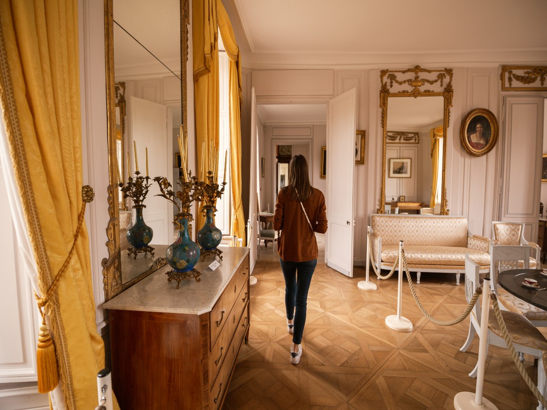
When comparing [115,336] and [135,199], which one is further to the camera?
[135,199]

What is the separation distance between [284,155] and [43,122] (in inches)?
311

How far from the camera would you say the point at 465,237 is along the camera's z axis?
13.9ft

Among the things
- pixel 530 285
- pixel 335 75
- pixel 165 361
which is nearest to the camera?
pixel 165 361

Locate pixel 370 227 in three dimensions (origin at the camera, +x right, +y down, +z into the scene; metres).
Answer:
(1.35, 0.32, 3.89)

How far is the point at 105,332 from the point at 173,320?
0.33 m

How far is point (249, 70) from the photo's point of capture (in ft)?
14.5

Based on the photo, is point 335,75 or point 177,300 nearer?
point 177,300

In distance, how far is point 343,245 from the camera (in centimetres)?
413

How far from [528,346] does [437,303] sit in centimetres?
157

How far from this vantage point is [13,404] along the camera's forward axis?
1054 mm

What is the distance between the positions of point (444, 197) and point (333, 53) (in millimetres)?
2826

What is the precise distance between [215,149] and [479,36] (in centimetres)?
412

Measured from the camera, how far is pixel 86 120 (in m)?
1.11

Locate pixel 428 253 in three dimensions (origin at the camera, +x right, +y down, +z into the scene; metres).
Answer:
(2.10, 0.66, 3.78)

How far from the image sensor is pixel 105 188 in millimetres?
1220

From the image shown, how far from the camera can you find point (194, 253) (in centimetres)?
146

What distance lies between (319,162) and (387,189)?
10.0ft

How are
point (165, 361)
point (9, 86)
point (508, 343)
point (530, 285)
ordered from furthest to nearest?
point (530, 285)
point (508, 343)
point (165, 361)
point (9, 86)

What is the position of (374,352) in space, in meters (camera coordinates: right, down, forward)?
(0.80, 1.17, 2.23)

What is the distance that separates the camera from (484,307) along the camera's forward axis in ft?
4.96

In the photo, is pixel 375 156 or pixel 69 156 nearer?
pixel 69 156

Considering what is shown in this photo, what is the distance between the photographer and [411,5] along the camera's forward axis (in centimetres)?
316
